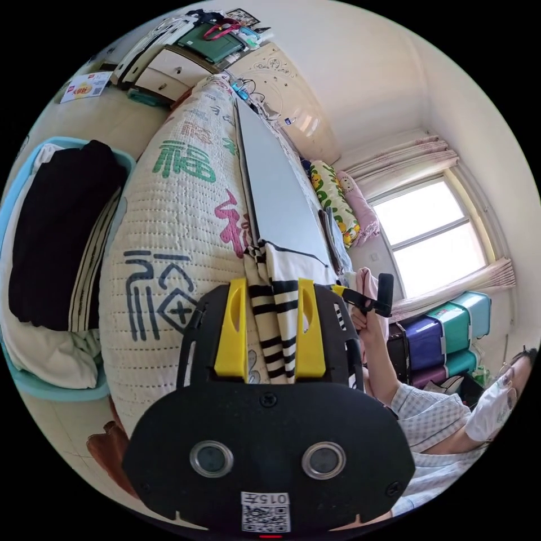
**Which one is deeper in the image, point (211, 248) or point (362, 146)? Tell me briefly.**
Point (362, 146), I'd say.

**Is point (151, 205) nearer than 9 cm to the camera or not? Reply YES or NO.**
NO

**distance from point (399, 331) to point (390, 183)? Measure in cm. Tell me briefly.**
It's about 231 cm.

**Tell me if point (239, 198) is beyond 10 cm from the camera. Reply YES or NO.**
YES

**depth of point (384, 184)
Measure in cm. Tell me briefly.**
Looks like 198 cm.

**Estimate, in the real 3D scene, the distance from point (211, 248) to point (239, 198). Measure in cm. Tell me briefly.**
It comes to 16 cm.

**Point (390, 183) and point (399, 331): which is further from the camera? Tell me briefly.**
Point (390, 183) is deeper.

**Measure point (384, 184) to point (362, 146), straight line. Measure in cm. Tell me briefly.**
Close to 100 cm.

